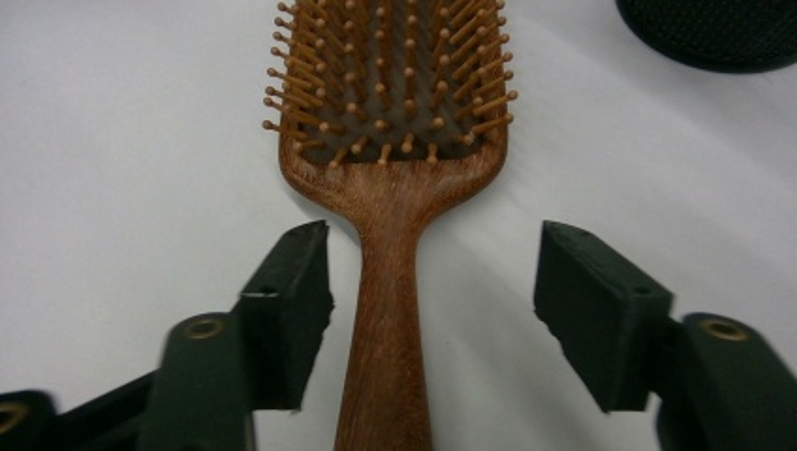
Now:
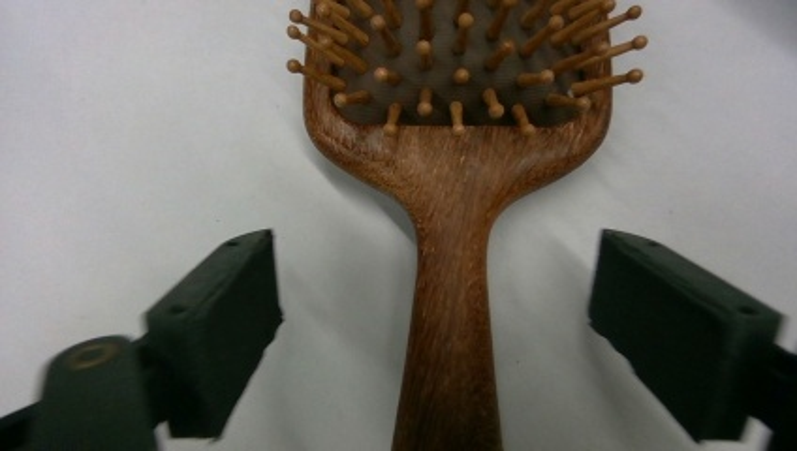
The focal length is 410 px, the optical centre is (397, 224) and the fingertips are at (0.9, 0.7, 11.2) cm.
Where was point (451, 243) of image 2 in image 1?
[384, 247]
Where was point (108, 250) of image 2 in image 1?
[132, 270]
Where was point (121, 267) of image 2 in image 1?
[141, 282]
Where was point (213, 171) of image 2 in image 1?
[213, 207]
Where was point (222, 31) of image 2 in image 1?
[221, 103]
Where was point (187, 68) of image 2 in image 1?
[194, 131]
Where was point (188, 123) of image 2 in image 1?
[195, 171]
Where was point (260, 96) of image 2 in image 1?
[249, 150]
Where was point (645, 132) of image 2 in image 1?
[545, 160]
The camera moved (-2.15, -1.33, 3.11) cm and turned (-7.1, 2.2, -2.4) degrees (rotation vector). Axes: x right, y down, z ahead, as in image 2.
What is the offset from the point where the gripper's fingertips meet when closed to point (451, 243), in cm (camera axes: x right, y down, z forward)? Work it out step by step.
Match in image 1: (384, 247)
Lens distortion: small
With the camera's turn undone = (384, 247) rotated by (7.1, -2.2, 2.4) degrees = (368, 195)
Parallax in x = 368 - 451 = -83 px
Pixels from centre = 368 - 397 = -29 px
Depth = (focal length · move right - pixels from centre · move ahead) / parallax = (410 · (-2.15) - (-29) · 3.11) / (-83) = (-881.5 - (-90.19)) / (-83) = -791.31 / (-83) = 9.5 cm
Right of the camera = (x - centre x) · depth / focal length = (451 - 397) · 9.5 / 410 = 1.3 cm
Down from the camera = (y - centre y) · depth / focal length = (243 - 224) · 9.5 / 410 = 0.4 cm
Offset = (right, down, depth) - fingertips = (1.3, 0.4, 9.5) - (0.9, 0.7, 11.2) = (0.4, -0.3, -1.7) cm
Between the fingers? yes
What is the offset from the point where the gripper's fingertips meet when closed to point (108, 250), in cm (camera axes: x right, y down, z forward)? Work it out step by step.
Match in image 1: (132, 270)
Lens distortion: small
With the camera's turn undone = (132, 270) rotated by (7.1, -2.2, 2.4) degrees = (110, 208)
Parallax in y = 208 - 250 = -42 px
Pixels from centre = 208 - 224 = -16 px
Depth = (focal length · move down - pixels from centre · move ahead) / parallax = (410 · (-1.33) - (-16) · 3.11) / (-42) = (-545.3 - (-49.76)) / (-42) = -495.54 / (-42) = 11.8 cm
Right of the camera = (x - centre x) · depth / focal length = (108 - 397) · 11.8 / 410 = -8.3 cm
Down from the camera = (y - centre y) · depth / focal length = (250 - 224) · 11.8 / 410 = 0.7 cm
Offset = (right, down, depth) - fingertips = (-8.3, 0.7, 11.8) - (0.9, 0.7, 11.2) = (-9.2, 0.0, 0.6) cm
Between the fingers? no
